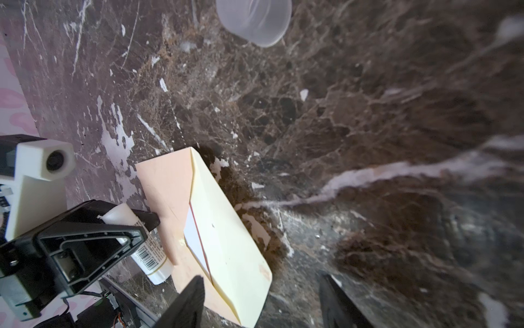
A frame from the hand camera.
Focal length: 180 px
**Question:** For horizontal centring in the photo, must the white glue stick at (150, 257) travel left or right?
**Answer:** right

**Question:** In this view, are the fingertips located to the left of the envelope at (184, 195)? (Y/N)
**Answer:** N

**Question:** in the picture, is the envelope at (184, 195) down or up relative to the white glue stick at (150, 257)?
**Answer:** up

